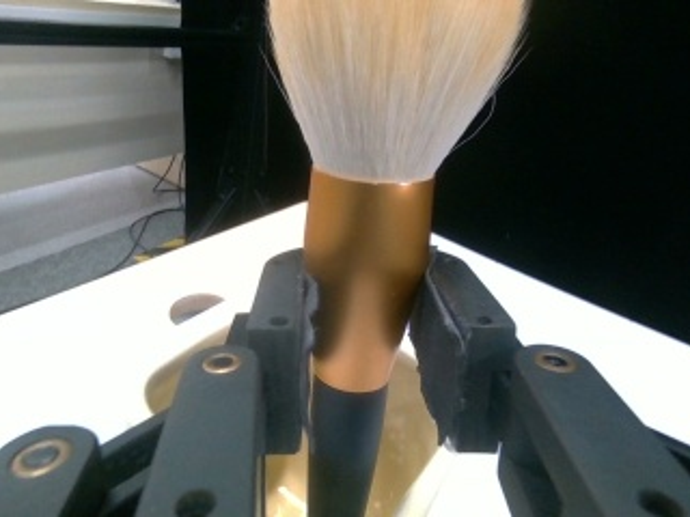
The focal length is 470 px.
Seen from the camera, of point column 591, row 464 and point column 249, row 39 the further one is point column 249, row 39.
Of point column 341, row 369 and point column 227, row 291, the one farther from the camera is point column 227, row 291.
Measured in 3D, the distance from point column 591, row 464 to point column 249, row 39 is 132 centimeters.
